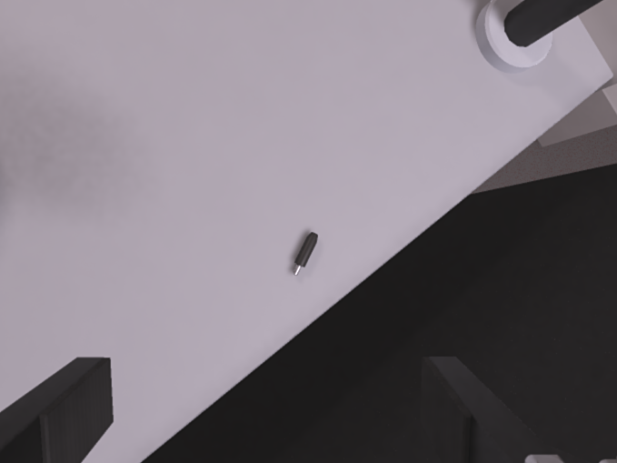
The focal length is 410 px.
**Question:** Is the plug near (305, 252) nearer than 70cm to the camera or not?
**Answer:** Yes.

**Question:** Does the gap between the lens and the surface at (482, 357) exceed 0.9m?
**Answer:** No.

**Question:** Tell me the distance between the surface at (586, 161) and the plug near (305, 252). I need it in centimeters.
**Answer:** 161.9cm.

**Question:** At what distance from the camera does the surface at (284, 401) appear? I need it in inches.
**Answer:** 24.3in.

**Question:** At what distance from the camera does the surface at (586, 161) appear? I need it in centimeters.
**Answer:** 159.7cm.

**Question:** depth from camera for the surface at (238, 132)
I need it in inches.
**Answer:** 16.2in.

